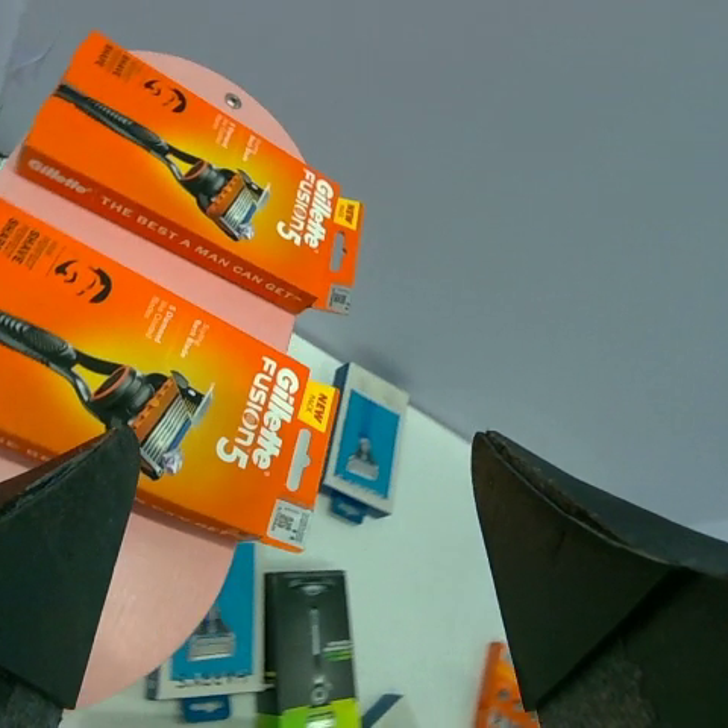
Determine the axial distance between the fingertips and the lowest orange pack @ (35,345).
A) 3.4 inches
B) 5.3 inches
Answer: A
Camera view: the lowest orange pack @ (35,345) left or right of the gripper?
A) left
B) right
Answer: A
